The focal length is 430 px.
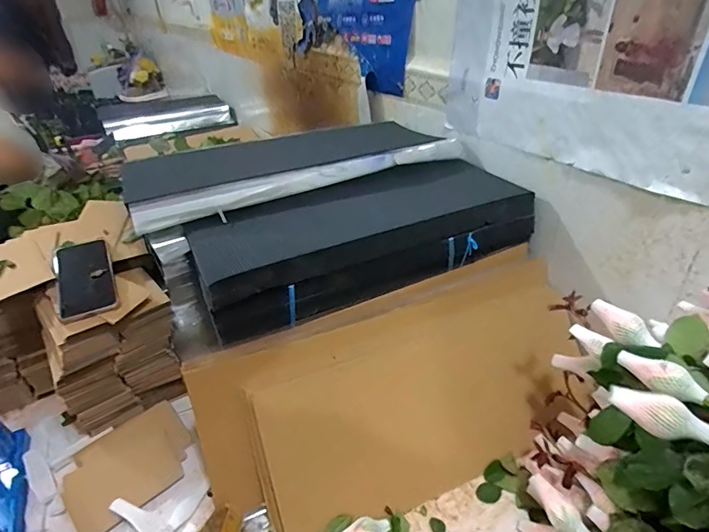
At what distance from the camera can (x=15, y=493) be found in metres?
0.64

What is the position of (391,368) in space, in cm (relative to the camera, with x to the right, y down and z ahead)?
(5.5, 15.3, 64.5)

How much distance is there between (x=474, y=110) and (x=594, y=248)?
0.34m

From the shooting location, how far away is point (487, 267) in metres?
0.74

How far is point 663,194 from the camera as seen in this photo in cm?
56.5

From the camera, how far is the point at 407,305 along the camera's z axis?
667mm

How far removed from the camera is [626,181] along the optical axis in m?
0.60

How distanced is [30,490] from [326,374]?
0.48 m

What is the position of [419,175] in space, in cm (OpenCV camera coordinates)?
(12.0, -16.6, 79.4)

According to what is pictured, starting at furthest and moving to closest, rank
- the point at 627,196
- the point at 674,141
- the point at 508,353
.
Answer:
the point at 508,353
the point at 627,196
the point at 674,141

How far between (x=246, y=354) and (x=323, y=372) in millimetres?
110

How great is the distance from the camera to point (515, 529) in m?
0.57

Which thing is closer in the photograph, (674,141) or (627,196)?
(674,141)

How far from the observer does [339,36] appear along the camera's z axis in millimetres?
1242

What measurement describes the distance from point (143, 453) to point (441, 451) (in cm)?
45.7

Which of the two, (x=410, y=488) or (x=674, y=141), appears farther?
(x=410, y=488)

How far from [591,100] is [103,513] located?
2.926ft

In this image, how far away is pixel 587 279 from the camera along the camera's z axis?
76.4 centimetres

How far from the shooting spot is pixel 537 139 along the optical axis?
71.2 centimetres

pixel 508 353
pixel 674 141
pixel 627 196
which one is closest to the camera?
pixel 674 141

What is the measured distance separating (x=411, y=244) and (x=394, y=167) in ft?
0.69

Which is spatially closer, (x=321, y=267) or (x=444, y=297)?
(x=321, y=267)

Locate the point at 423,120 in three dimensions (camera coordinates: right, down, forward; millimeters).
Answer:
(156, -327, 976)
